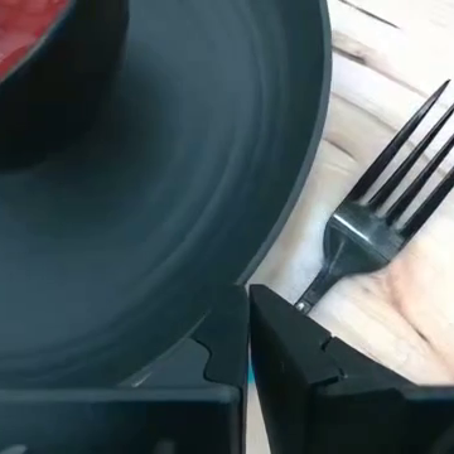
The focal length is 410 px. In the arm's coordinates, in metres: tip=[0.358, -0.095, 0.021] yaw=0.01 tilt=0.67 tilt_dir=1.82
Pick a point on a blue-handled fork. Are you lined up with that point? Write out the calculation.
Blue-handled fork: at (396, 178)
Spot straight below the gripper: (257, 311)
Gap right in the image ≈ 0.050 m
Gap up in the image ≈ 0.045 m
Image right, in the arm's axes = (cos(yaw), sin(yaw)) = (cos(0.01), sin(0.01)) = (1.000, 0.010)
Image up, in the arm's axes = (-sin(yaw), cos(yaw)) = (-0.010, 1.000)
Move = gap right × image right + gap up × image up = 0.050 × (1.000, 0.010) + 0.045 × (-0.010, 1.000) = (0.050, 0.045) m
New position = tip + move = (0.358, -0.095) + (0.050, 0.045) = (0.408, -0.050) m
Length of the move = √(0.050² + 0.045²) = 0.067 m
Lined up (within 0.02 m)? 0.067 ≥ 0.02, so no
